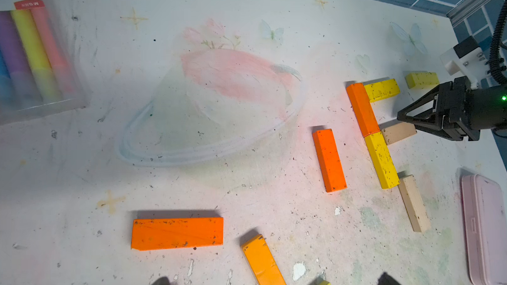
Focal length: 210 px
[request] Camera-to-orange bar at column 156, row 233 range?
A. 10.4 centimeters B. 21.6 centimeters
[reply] B
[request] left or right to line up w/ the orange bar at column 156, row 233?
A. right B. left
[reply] B
